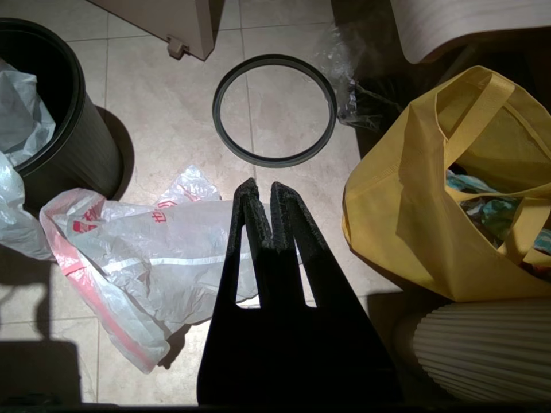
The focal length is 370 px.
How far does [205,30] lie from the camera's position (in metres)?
0.723

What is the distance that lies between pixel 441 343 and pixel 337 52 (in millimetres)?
575

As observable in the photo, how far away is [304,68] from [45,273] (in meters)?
0.666

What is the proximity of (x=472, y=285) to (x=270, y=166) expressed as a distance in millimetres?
403

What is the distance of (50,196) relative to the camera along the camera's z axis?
20.00 inches

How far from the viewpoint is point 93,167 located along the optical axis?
55.8 centimetres

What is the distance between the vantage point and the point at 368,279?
71.2 cm

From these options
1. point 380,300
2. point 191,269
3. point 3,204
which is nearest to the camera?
point 3,204

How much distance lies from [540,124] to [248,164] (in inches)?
18.31

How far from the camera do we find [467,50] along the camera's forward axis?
451 millimetres

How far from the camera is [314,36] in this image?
834mm

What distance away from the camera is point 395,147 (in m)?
0.542

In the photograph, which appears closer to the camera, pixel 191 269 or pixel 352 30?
pixel 191 269

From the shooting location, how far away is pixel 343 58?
755mm

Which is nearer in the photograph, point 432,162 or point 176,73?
point 432,162

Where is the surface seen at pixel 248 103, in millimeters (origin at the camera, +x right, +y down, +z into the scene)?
(-60, -218, 773)

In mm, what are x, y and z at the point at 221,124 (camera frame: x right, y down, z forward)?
(-113, -169, 746)
